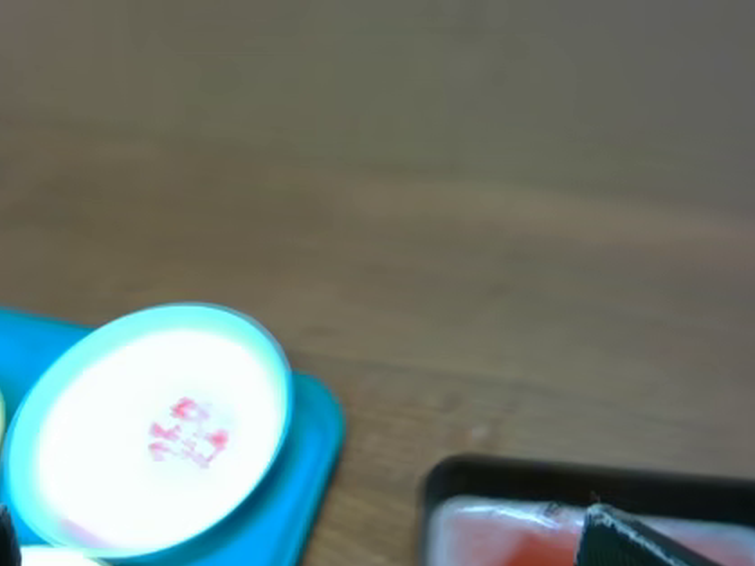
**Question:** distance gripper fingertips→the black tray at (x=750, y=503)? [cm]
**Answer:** 30.2 cm

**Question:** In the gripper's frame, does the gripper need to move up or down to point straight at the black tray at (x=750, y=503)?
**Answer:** down

